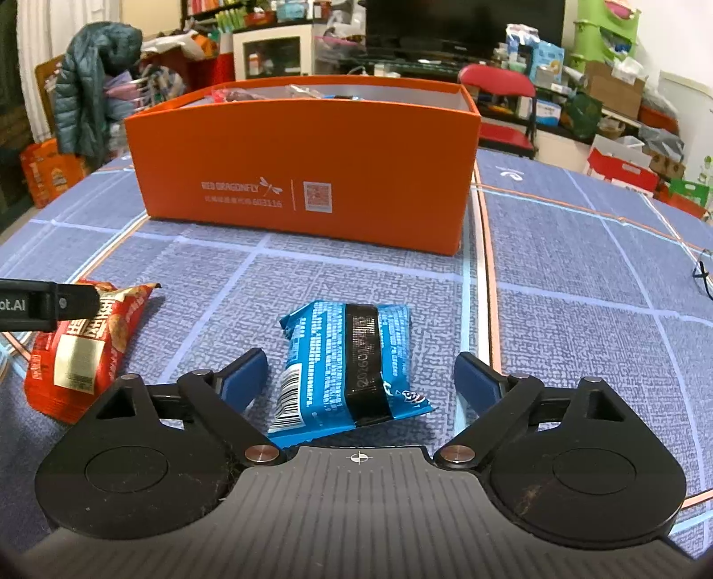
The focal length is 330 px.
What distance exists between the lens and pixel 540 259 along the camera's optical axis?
0.24m

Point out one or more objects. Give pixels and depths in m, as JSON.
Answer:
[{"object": "orange box", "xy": [308, 177], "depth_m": 0.218}, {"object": "dark television", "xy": [463, 22], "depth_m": 1.238}, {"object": "blue snack packet", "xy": [348, 364], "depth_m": 0.134}, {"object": "red chair", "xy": [497, 80], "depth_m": 1.024}]

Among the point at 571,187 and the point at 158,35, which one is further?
the point at 158,35

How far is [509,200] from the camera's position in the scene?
0.32 meters

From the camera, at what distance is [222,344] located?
171 millimetres

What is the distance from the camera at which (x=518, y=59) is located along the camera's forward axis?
3.790ft

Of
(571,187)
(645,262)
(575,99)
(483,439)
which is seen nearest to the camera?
(483,439)

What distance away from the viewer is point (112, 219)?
28.4 cm

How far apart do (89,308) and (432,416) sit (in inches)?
7.41

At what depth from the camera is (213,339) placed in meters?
0.17

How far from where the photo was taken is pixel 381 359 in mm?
133

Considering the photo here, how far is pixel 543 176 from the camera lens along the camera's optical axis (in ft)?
1.27

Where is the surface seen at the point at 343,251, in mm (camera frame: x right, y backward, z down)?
(-15, -239, -20)

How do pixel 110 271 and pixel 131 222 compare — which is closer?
pixel 110 271

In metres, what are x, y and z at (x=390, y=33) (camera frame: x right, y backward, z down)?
(0.135, -1.388, -1.294)

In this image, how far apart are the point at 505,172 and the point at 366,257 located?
0.26 m

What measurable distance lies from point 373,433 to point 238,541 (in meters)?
0.11

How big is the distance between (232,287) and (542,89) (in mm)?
1534
